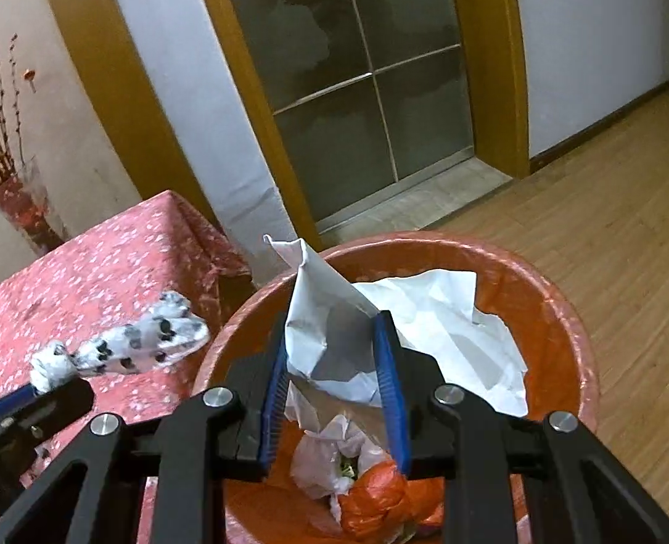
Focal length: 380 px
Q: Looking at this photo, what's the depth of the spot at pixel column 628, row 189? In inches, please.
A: ~49.8 in
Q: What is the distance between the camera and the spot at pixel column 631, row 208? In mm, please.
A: ~1195 mm
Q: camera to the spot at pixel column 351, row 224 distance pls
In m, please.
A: ~1.583 m
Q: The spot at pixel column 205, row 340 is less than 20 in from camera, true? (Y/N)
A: Y
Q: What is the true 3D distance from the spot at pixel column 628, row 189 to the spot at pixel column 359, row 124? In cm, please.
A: ~121.9 cm
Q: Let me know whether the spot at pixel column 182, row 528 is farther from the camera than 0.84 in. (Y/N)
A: Y
